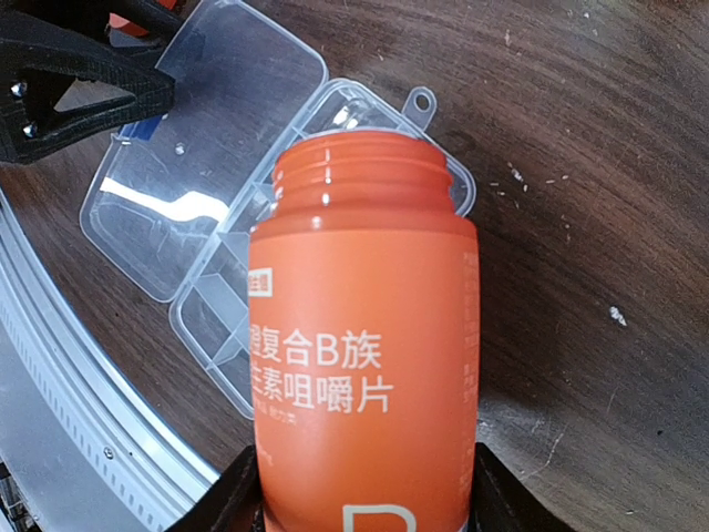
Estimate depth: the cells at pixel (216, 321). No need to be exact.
Around 0.17 metres.
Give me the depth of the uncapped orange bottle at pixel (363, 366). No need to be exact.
Around 0.06 metres.
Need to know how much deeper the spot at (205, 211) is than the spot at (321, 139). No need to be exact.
Around 0.09 metres.
